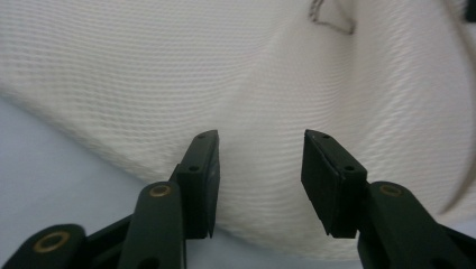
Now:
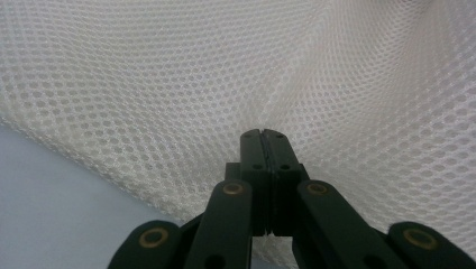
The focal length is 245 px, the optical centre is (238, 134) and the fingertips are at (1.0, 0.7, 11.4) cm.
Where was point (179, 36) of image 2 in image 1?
[161, 53]
